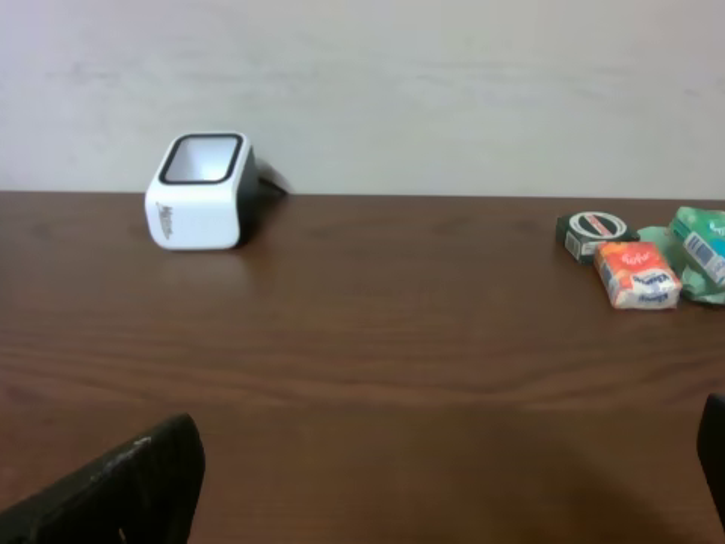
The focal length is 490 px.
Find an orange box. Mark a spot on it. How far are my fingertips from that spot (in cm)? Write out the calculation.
Where the fingertips would meet: at (435, 449), depth ≈ 9.5 cm
Orange box: at (644, 286), depth ≈ 40.5 cm
Ahead = object depth − fingertip depth = 40.5 − 9.5 = 31.0 cm
Right of the fingertips ≈ 17.2 cm
Down from the fingertips ≈ -2.1 cm
Straight-line distance = √(ahead² + right² + down²) = √(31.0² + 17.2² + (-2.1)²) = 35.5 cm
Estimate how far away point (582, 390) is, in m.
0.335
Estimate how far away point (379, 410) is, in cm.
31.9
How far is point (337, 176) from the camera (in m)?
0.614
